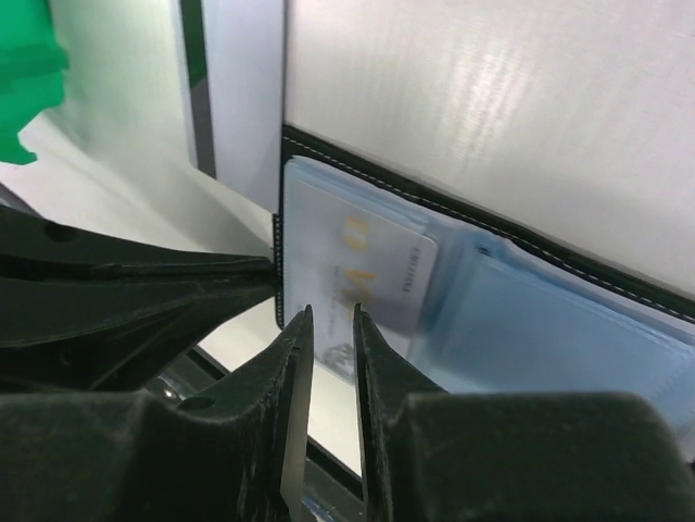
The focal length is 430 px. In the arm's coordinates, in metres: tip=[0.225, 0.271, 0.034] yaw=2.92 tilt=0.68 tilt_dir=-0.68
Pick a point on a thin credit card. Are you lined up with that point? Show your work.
Thin credit card: pixel (349, 256)
Going straight down, the gripper lands at: (350, 303)
Gap right in the image ≈ 0.000 m
Gap up in the image ≈ 0.020 m
Image right, in the arm's axes = (cos(yaw), sin(yaw)) = (cos(2.92), sin(2.92)) = (-0.976, 0.220)
Image up, in the arm's axes = (-sin(yaw), cos(yaw)) = (-0.220, -0.976)
Move = gap right · image right + gap up · image up = 0.000 · (-0.976, 0.220) + 0.020 · (-0.220, -0.976) = (-0.004, -0.020) m
Target = tip + move = (0.225, 0.271) + (-0.004, -0.020) = (0.221, 0.251) m
Distance to move = √((-0.004)² + (-0.020)²) = 0.02040 m
Lined up (within 0.02 m)? 0.02040 ≥ 0.02, so no
